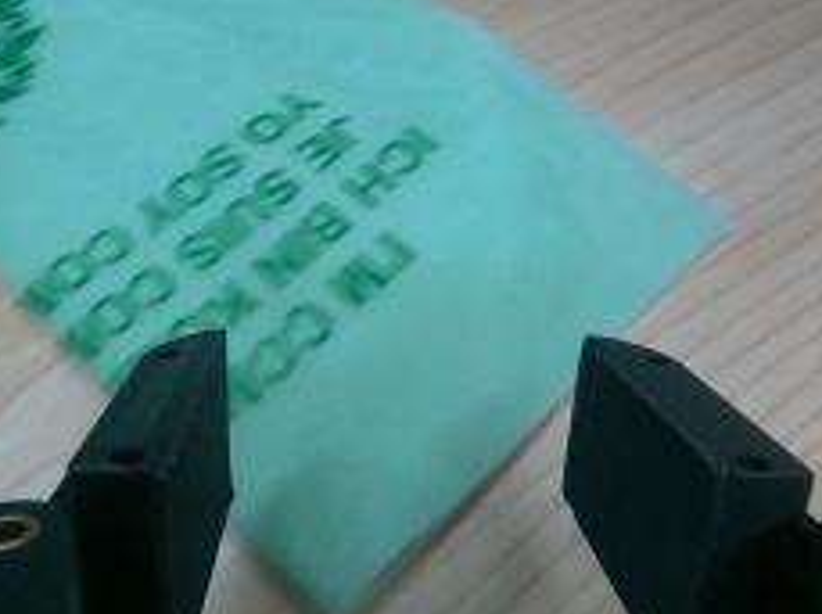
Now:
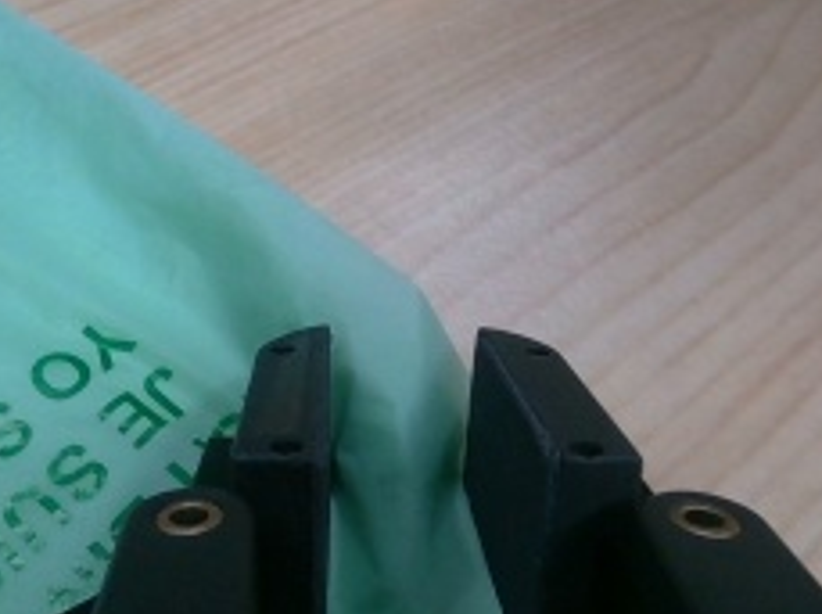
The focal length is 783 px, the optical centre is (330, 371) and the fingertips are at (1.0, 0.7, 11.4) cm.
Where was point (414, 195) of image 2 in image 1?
[576, 35]
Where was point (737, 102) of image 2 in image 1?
out of view
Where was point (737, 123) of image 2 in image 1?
out of view
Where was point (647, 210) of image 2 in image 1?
[764, 50]
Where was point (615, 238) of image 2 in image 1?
[737, 68]
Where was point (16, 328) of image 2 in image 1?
[234, 100]
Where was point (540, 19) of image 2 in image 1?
out of view
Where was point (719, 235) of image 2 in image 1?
out of view
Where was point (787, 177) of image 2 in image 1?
out of view
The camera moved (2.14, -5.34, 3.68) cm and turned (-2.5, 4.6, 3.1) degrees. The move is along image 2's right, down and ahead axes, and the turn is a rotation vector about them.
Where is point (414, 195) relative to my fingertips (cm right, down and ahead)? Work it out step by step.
In image 1: (576, 35)
Lens distortion: small
With the camera's turn undone = (576, 35) rotated by (2.5, -4.6, -3.1) degrees = (493, -10)
Parallax in y = -10 - 195 = -205 px
Pixels from centre = -10 - 371 = -381 px
Depth = (focal length * move down - pixels from centre * move ahead) / parallax = (783 * (-5.34) - (-381) * 3.68) / (-205) = (-4181.22 - (-1402.08)) / (-205) = -2779.14 / (-205) = 13.6 cm
Right of the camera = (x - centre x) * depth / focal length = (414 - 330) * 13.6 / 783 = 1.5 cm
Down from the camera = (y - centre y) * depth / focal length = (195 - 371) * 13.6 / 783 = -3.1 cm
From the fingertips = (right, down, depth) - fingertips = (1.5, -3.1, 13.6) - (1.0, 0.7, 11.4) = (0.5, -3.8, 2.2) cm
Between the fingers? no
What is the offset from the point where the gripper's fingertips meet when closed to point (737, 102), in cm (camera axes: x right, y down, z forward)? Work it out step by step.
In image 1: out of view, so can't triangulate
Depth by eye ~ 14.5 cm
Right of the camera = (x - centre x) * depth / focal length = (737 - 330) * 14.5 / 783 = 7.5 cm
Down from the camera = (y - centre y) * depth / focal length = (102 - 371) * 14.5 / 783 = -5.0 cm
From the fingertips = (right, down, depth) - fingertips = (7.5, -5.0, 14.5) - (1.0, 0.7, 11.4) = (6.5, -5.7, 3.1) cm
Between the fingers? no
